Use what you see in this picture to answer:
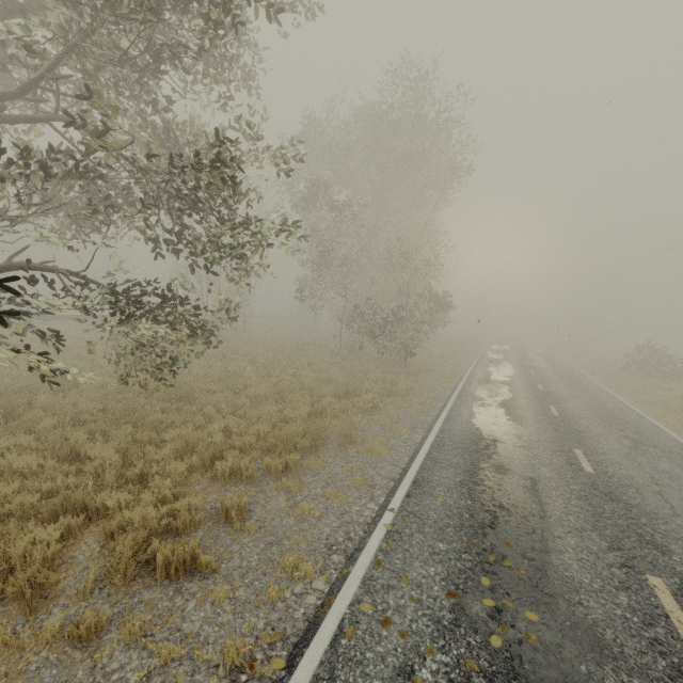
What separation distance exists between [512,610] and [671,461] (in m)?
8.56

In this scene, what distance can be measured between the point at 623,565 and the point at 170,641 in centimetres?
596

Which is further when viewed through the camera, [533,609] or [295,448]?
[295,448]

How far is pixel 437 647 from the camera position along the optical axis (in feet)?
11.5

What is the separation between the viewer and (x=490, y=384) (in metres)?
17.1

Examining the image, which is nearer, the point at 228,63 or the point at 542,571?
the point at 542,571

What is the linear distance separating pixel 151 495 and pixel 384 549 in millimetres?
3834

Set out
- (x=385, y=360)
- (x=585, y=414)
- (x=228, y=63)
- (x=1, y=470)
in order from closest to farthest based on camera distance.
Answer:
1. (x=1, y=470)
2. (x=228, y=63)
3. (x=585, y=414)
4. (x=385, y=360)

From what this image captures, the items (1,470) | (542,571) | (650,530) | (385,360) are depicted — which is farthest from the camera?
(385,360)

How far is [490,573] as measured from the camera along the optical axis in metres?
4.54

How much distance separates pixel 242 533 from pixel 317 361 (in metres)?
14.4

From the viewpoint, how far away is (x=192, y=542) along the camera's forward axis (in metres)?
4.43

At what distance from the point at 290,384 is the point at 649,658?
447 inches

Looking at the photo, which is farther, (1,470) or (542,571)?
(1,470)

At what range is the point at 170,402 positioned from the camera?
1057 centimetres

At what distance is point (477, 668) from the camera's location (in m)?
3.30

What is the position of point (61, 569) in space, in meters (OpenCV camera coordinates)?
(-3.55, 2.89, 4.33)

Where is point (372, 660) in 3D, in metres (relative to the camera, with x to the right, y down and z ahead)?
(0.31, 3.12, 3.35)

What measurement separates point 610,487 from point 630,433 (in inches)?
214

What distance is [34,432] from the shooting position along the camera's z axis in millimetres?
8055

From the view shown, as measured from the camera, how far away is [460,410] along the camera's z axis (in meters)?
12.3

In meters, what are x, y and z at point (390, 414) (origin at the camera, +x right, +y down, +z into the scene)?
(1.60, 2.41, 11.27)
